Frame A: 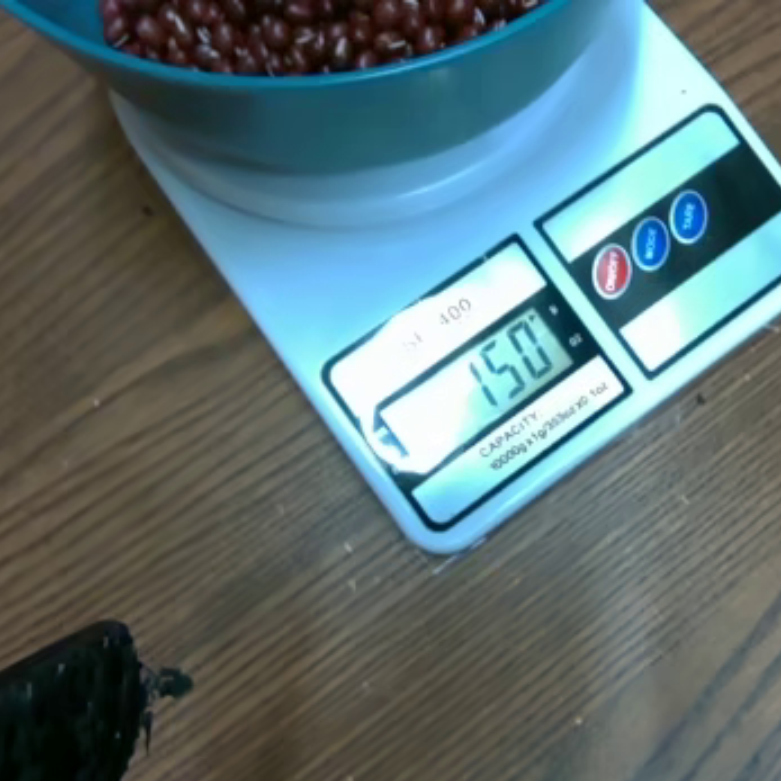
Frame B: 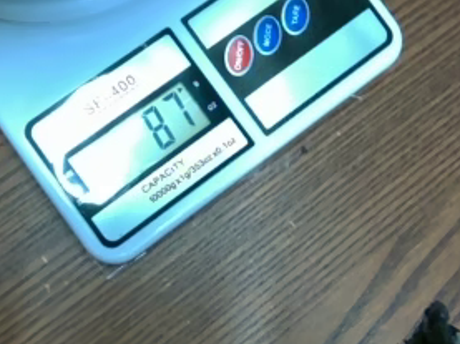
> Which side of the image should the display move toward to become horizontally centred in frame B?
right
